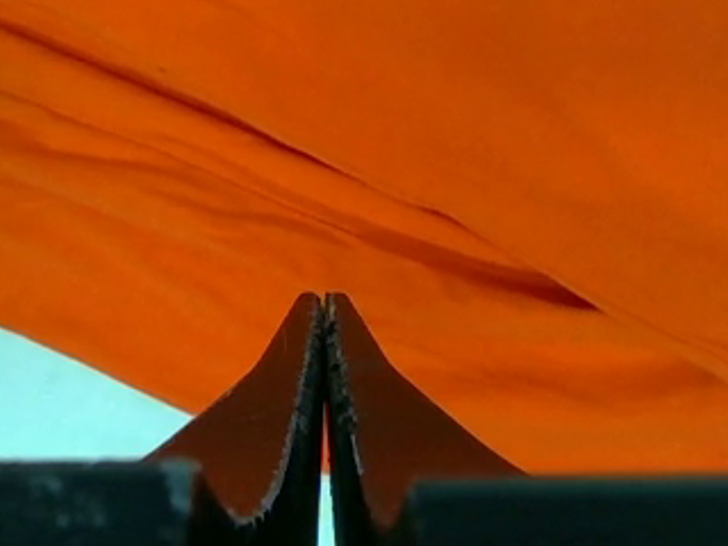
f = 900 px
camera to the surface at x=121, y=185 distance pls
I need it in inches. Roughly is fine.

About 10 in from the camera.

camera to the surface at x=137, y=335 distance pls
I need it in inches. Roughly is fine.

About 12 in from the camera.

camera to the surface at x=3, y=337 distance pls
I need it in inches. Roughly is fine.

About 13 in from the camera.

